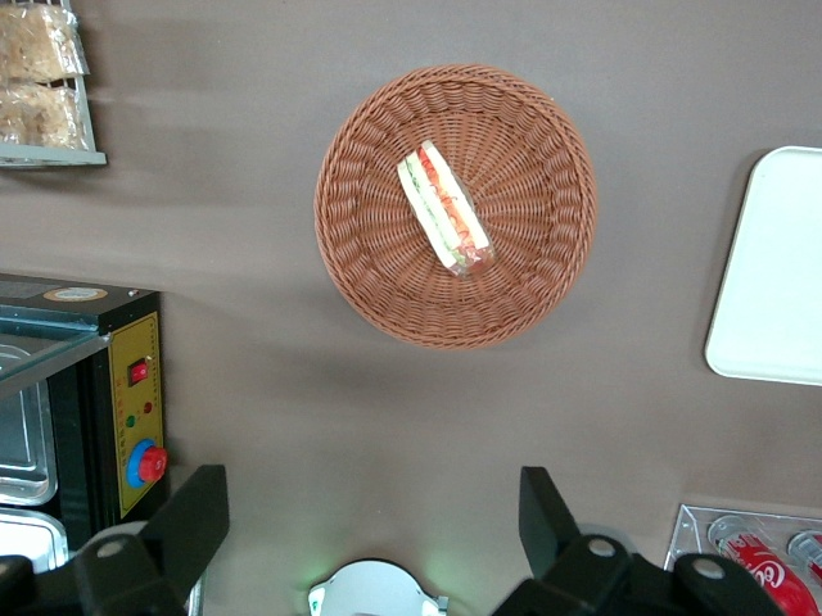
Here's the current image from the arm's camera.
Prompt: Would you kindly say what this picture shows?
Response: The picture shows a gray surface with a wrapped sandwich in a wicker basket, surrounded by a white tray, red drink cans, a black and yellow machine and a rack of packaged items.

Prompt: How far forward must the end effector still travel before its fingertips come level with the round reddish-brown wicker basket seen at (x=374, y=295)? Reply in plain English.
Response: Depth-wise, along the approach, the round reddish-brown wicker basket seen at (x=374, y=295) lies in front of the fingers by 41.3 centimeters.

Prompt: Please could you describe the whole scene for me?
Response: A gray surface is seen from above, with a round wicker basket holding a wrapped sandwich near the top middle and a white tray at the right edge. On the left are a rack of items in clear packaging and a black machine with a yellow control panel, while red cans sit in a clear container at the bottom right. Black gripper parts and a white rounded device appear along the bottom edge.

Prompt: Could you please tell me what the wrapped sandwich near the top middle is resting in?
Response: The wrapped sandwich is in a round brown wicker basket.

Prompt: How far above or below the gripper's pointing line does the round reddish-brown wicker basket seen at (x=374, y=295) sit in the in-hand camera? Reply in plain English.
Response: Relative to where the jaws point in the wrist view, the round reddish-brown wicker basket seen at (x=374, y=295) is 0.6 centimeters up.

